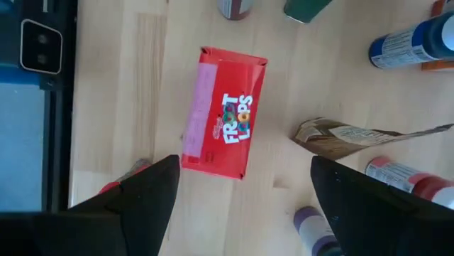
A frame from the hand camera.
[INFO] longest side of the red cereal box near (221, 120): 0.07 meters.
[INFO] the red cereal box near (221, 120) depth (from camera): 0.13 meters.
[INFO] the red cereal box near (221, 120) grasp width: 0.04 meters.
